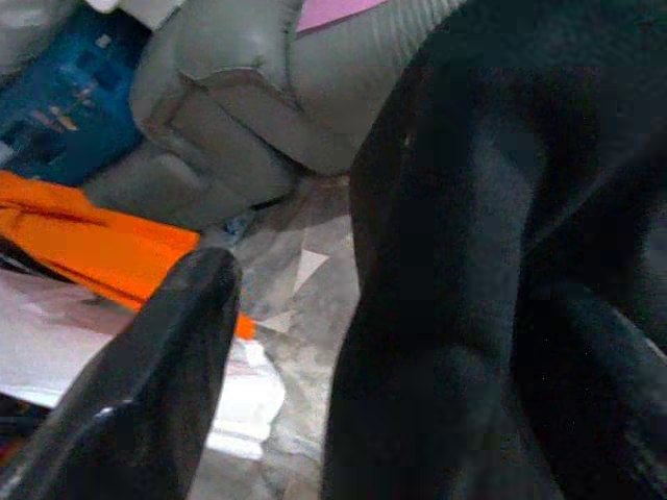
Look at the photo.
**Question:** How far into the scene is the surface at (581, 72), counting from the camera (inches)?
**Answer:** ~2.7 in

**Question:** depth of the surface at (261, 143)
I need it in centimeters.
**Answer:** ~105.8 cm

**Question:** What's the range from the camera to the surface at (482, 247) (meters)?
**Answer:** ~0.062 m

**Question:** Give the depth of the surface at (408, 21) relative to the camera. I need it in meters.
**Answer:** ~0.791 m

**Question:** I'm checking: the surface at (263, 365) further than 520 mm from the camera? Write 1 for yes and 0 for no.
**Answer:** 1

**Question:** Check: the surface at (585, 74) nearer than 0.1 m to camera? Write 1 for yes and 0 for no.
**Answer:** 1

